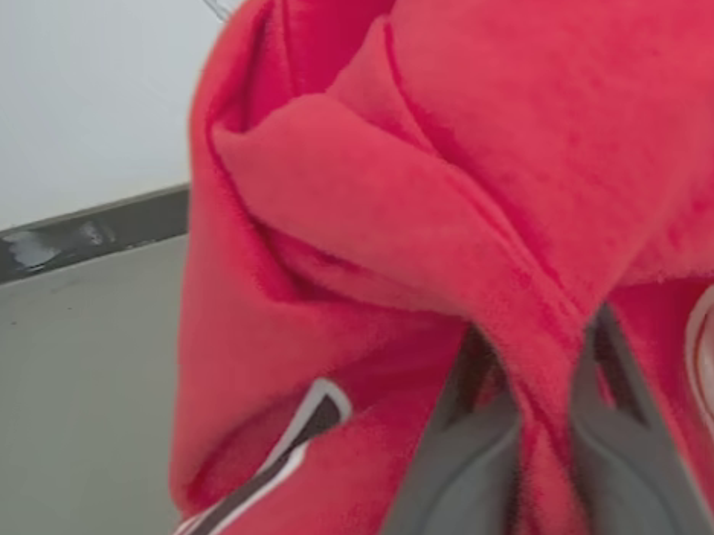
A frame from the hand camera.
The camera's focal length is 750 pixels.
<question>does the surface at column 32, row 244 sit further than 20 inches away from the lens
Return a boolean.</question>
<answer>True</answer>
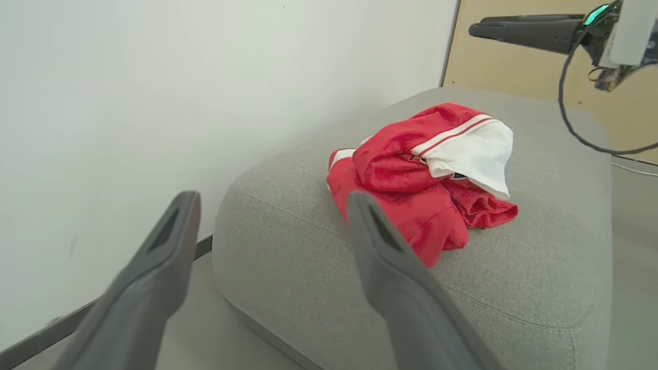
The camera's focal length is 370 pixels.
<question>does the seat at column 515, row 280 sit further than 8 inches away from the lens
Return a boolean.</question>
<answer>True</answer>
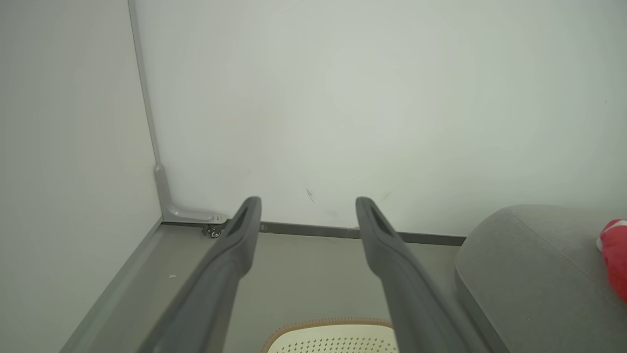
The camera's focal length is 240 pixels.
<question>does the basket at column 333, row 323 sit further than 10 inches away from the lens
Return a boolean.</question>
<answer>True</answer>
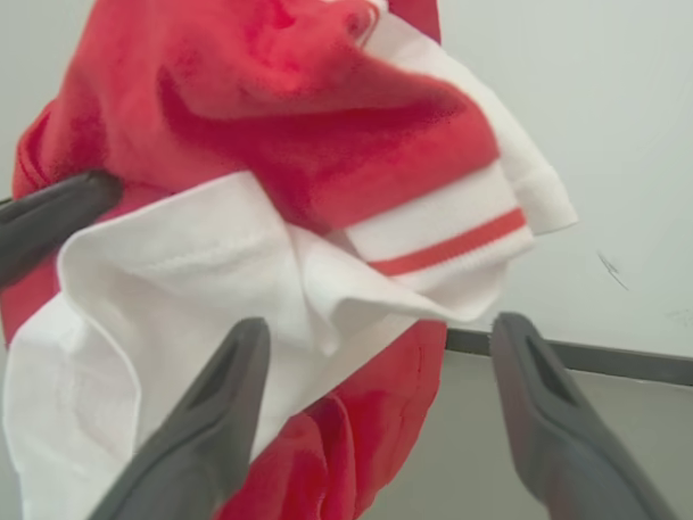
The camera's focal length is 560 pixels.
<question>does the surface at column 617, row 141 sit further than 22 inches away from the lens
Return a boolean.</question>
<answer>True</answer>
